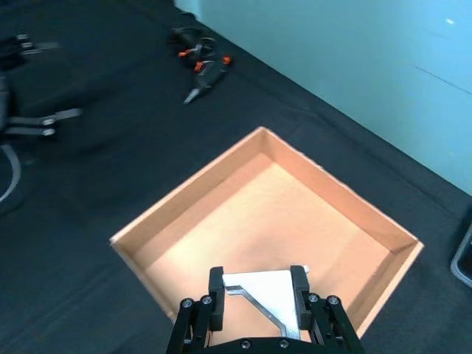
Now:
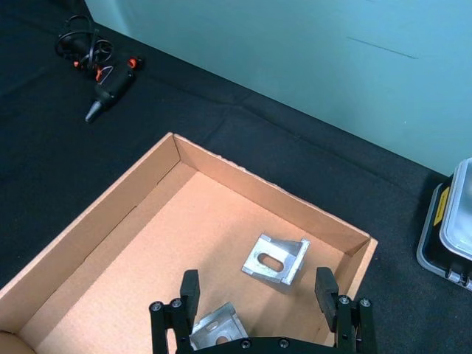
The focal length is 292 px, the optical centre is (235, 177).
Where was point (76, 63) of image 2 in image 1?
[181, 54]
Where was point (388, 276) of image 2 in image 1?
[423, 276]
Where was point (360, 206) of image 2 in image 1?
[407, 217]
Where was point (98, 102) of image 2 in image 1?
[197, 90]
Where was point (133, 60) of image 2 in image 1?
[227, 58]
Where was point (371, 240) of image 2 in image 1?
[418, 243]
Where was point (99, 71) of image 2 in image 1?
[199, 63]
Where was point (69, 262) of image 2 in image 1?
[173, 213]
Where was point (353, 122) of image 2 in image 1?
[401, 144]
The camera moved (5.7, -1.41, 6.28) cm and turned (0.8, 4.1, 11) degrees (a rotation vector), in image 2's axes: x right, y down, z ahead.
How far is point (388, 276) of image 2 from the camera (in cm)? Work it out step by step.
Same point in image 1: (423, 276)
Lens distortion: small
With the camera's turn undone = (423, 276) rotated by (-0.8, -4.1, -11) degrees = (410, 242)
Disparity in y = 242 − 276 = -34 px
Pixels from centre = 242 − 177 = 65 px
Depth = (focal length × move down − pixels from centre × move ahead) ÷ disparity = (292 × (-1.41) − 65 × 6.28) ÷ (-34) = (-411.72 − 408.2) ÷ (-34) = -819.92 ÷ (-34) = 24.1 cm
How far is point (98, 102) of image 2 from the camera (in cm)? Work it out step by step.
Same point in image 1: (197, 90)
Lens distortion: small
With the camera's turn undone = (197, 90) rotated by (-0.8, -4.1, -11) degrees = (160, 104)
Disparity in x = 160 − 98 = 62 px
Pixels from centre = 160 − 235 = -75 px
Depth = (focal length × move right − pixels from centre × move ahead) ÷ disparity = (292 × 5.7 − (-75) × 6.28) ÷ 62 = (1664.4 − (-471)) ÷ 62 = 2135.4 ÷ 62 = 34.4 cm
